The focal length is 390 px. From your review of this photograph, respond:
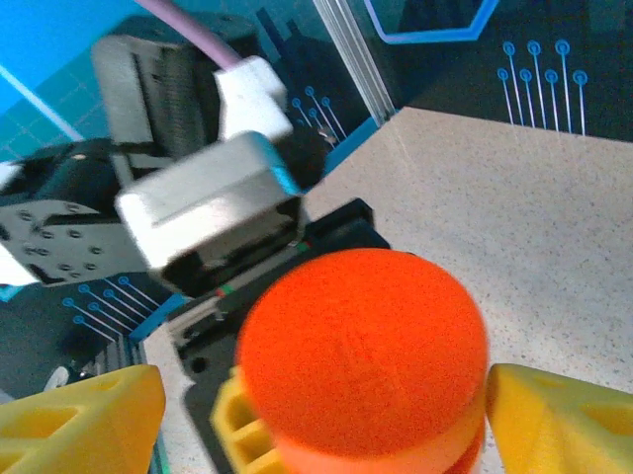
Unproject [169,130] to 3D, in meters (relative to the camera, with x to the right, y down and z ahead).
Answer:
(-0.068, -0.050, 0.176)

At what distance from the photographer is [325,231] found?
0.164 metres

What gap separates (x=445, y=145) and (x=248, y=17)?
411 mm

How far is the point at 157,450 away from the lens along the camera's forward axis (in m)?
0.530

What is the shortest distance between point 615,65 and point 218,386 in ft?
1.735

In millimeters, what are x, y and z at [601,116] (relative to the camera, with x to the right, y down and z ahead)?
(354, -156, 478)

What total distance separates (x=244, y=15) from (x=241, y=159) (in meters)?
0.695

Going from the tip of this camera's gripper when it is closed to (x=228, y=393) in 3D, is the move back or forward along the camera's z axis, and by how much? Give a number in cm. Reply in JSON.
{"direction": "forward", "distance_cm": 3.4}

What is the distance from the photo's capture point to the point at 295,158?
0.111 meters

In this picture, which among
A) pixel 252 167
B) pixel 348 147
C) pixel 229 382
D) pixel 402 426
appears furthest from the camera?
pixel 348 147

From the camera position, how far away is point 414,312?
7.9cm

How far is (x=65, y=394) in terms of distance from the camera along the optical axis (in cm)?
7.4

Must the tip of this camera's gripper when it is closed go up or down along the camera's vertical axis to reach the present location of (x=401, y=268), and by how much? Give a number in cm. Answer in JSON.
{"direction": "up", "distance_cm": 2.8}

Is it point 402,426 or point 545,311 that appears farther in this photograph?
point 545,311

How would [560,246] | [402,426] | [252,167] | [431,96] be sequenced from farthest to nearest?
[431,96] → [560,246] → [252,167] → [402,426]

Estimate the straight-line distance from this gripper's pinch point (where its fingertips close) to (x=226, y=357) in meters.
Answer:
0.056

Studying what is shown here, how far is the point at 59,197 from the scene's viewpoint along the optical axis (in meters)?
0.187

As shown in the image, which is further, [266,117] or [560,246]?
[560,246]

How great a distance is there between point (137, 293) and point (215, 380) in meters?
0.717

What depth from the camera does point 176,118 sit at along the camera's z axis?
0.168 metres

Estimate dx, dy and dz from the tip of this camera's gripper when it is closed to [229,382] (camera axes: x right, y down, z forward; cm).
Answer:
(-3.1, 1.3, 3.7)

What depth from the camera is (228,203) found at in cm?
9.3

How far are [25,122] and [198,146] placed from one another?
1.895 feet

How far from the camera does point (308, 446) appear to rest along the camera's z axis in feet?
0.212

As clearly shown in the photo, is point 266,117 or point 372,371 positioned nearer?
point 372,371

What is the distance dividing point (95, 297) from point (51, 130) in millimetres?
310

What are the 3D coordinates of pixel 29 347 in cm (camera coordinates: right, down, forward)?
(-53.2, 19.6, 70.6)
